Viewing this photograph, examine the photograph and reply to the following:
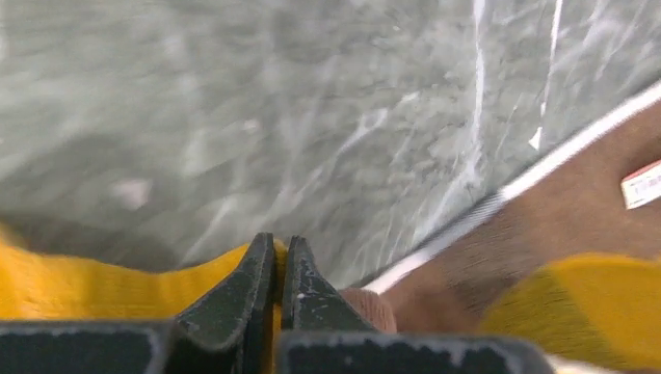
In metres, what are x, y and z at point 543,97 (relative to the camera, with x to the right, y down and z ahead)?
(0.097, -0.041, 0.210)

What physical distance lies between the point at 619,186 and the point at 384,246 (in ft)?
0.405

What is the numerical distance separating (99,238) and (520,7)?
0.200m

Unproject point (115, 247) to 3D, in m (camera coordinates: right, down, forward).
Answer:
(-0.087, 0.025, 0.175)

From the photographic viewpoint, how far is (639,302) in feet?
0.710

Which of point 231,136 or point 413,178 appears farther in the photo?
point 413,178

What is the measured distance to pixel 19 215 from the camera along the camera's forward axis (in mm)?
163

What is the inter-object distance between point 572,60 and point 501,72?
0.036 meters

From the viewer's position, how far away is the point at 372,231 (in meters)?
0.204

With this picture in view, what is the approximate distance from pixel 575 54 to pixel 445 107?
67 millimetres

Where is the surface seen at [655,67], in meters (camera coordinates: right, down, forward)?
(0.155, -0.057, 0.222)

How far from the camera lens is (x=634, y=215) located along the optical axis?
22.7 centimetres

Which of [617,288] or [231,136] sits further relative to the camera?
[617,288]

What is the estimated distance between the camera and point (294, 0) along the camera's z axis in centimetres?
17.1

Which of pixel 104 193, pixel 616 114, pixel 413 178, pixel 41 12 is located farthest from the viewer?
pixel 616 114

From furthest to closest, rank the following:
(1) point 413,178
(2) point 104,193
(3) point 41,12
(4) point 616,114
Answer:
(4) point 616,114
(1) point 413,178
(2) point 104,193
(3) point 41,12

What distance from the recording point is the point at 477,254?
0.222 m

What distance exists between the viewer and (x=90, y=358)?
31 millimetres

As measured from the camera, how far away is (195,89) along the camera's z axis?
0.169 m

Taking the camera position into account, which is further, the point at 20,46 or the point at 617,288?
the point at 617,288

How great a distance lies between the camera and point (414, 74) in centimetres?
19.1

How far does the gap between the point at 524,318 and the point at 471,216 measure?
0.180 ft

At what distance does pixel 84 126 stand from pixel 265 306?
4.63 inches
